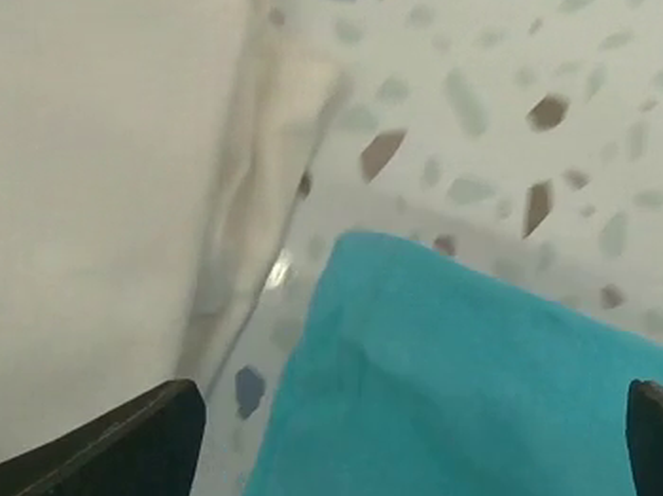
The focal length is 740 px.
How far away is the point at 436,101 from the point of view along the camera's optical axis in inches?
13.05

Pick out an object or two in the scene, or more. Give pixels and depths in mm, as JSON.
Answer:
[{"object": "folded cotton shirt", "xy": [6, 158], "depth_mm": 289}]

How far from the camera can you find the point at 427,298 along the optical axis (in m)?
0.313

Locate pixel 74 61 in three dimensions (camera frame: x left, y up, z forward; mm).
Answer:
(93, 69, 293)

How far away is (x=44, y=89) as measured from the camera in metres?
0.293

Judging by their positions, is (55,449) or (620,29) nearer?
(55,449)

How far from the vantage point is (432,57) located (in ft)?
1.099

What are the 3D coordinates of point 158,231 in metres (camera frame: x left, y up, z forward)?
(0.061, 0.005, 0.277)

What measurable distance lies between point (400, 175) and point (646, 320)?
0.421 ft

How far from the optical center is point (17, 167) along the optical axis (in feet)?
0.943

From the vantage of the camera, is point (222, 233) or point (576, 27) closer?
point (222, 233)

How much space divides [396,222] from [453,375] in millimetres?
71

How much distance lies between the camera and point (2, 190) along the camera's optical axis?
0.286m

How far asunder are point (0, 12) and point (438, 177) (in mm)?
181

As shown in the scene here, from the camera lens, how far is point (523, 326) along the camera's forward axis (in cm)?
30.9

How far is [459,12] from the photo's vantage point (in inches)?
13.32

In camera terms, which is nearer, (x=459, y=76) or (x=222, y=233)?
(x=222, y=233)

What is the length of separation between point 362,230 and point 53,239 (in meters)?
0.119
